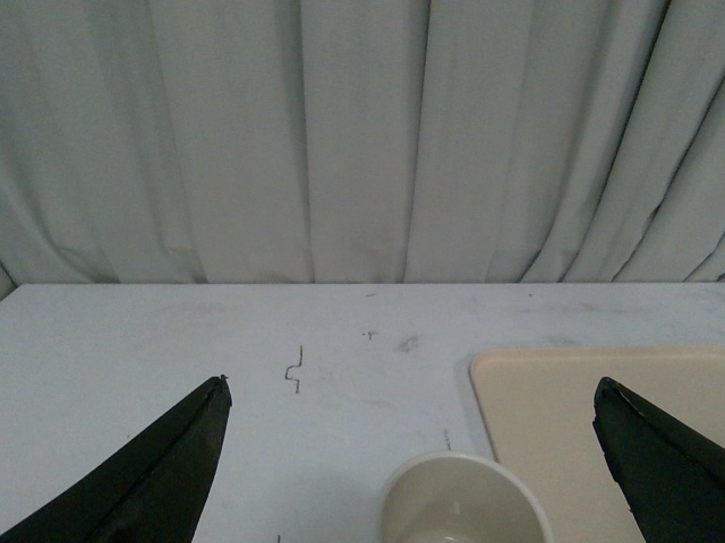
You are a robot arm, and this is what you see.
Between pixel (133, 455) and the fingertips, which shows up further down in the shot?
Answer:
pixel (133, 455)
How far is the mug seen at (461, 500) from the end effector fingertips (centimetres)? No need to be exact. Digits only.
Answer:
24
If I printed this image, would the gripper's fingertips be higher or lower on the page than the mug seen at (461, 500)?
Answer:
higher
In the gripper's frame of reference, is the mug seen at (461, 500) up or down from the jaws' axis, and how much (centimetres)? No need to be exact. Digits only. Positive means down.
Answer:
21
